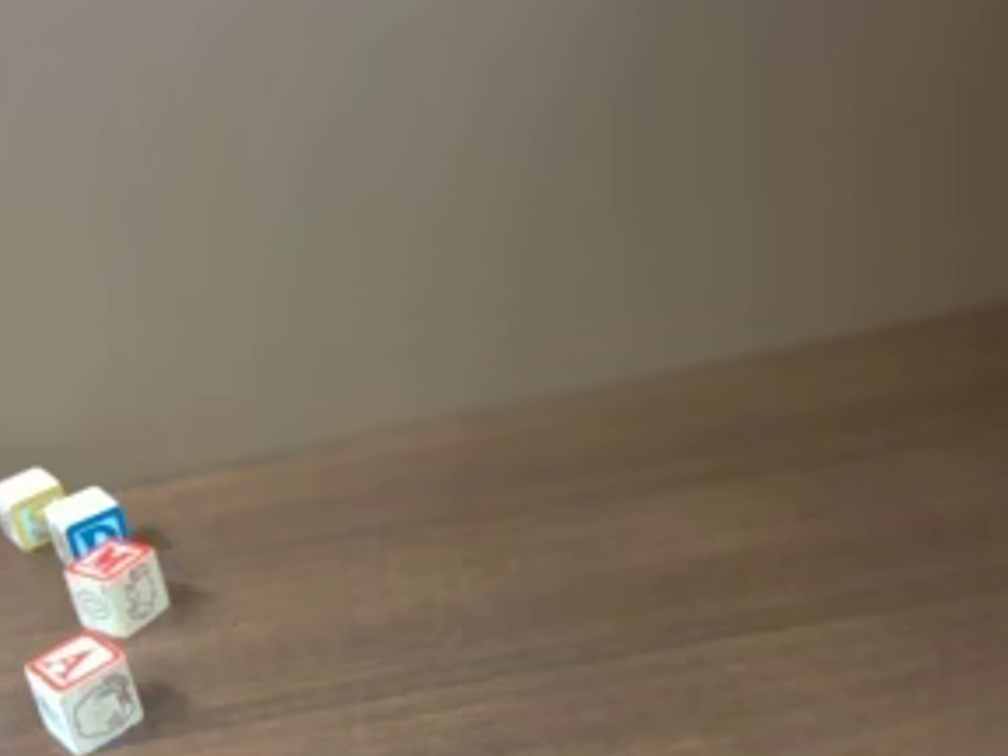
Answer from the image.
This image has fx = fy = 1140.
Operator: which way must the animal-marked cube seen at (82, 677) travel sideways to end up centred in the photo?
Robot: Right.
Operator: Would a finger opening of 0.081 metres be too small for the animal-marked cube seen at (82, 677)? True or false?
Robot: False.
